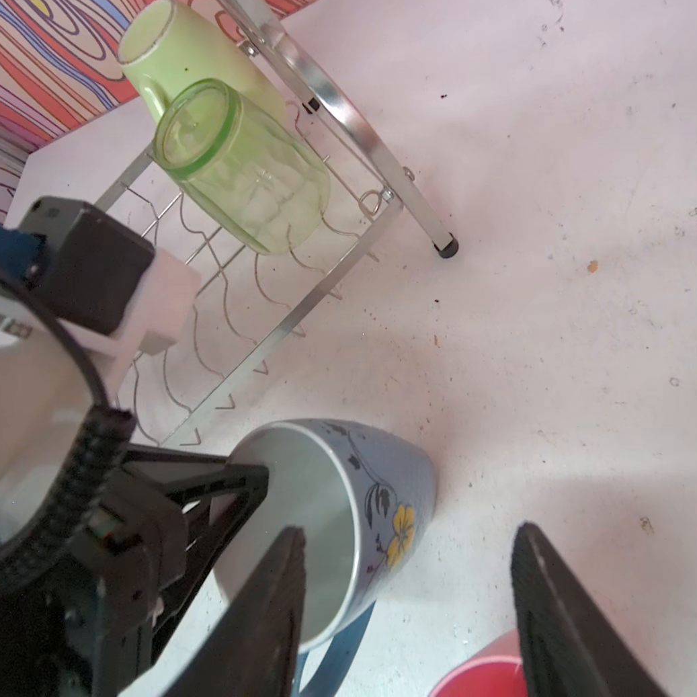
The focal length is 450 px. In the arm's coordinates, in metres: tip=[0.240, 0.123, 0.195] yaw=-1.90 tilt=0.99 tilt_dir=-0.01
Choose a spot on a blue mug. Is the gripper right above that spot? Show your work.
Blue mug: at (352, 480)
Spot straight below the gripper: (542, 530)
Error right in the picture ~ -0.050 m
Error up in the picture ~ 0.019 m
Picture right, in the arm's axes = (cos(yaw), sin(yaw)) = (cos(-1.90), sin(-1.90)) = (-0.323, -0.946)
Picture up, in the arm's axes = (-sin(yaw), cos(yaw)) = (0.946, -0.323)
Move = error right * picture right + error up * picture up = -0.050 * (-0.323, -0.946) + 0.019 * (0.946, -0.323) = (0.034, 0.041) m
Goal = tip + move = (0.240, 0.123) + (0.034, 0.041) = (0.274, 0.164) m
Length of the move = sqrt(0.034**2 + 0.041**2) = 0.053 m
Lined up (within 0.02 m)? 0.053 >= 0.02, so no
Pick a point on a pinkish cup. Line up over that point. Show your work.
Pinkish cup: at (490, 673)
Spot straight below the gripper: (542, 530)
Error right in the picture ~ -0.005 m
Error up in the picture ~ -0.038 m
Picture right, in the arm's axes = (cos(yaw), sin(yaw)) = (cos(-1.90), sin(-1.90)) = (-0.323, -0.946)
Picture up, in the arm's axes = (-sin(yaw), cos(yaw)) = (0.946, -0.323)
Move = error right * picture right + error up * picture up = -0.005 * (-0.323, -0.946) + (-0.038) * (0.946, -0.323) = (-0.034, 0.017) m
Goal = tip + move = (0.240, 0.123) + (-0.034, 0.017) = (0.206, 0.140) m
Length of the move = sqrt((-0.034)**2 + 0.017**2) = 0.038 m
Lined up before moving (within 0.02 m)? 0.038 >= 0.02, so no
